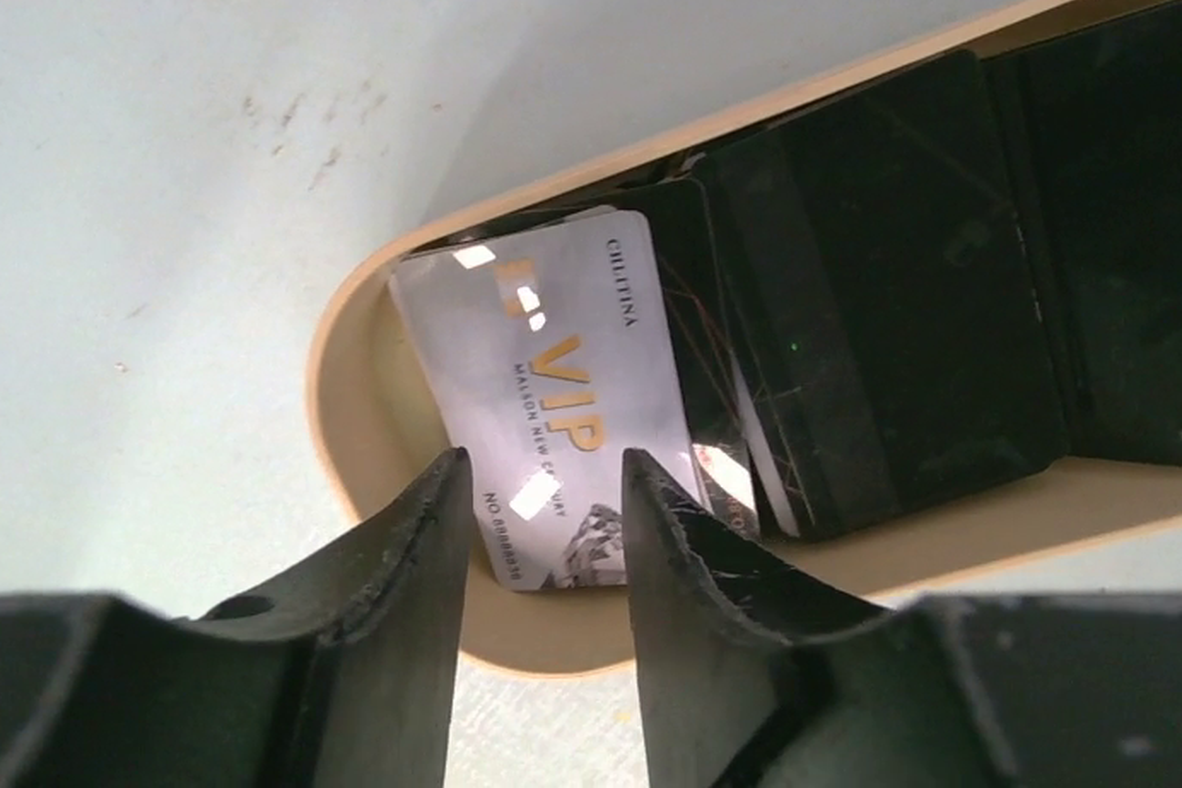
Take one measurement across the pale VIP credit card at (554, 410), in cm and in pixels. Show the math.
Real size ≈ 5.4 cm
Opposite edges: (450, 436), (677, 380)
Apparent size = √((677 - 450)² + (436 - 380)²) = 234 px
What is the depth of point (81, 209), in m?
0.180
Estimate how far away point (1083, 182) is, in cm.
13.1
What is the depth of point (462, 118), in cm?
16.6
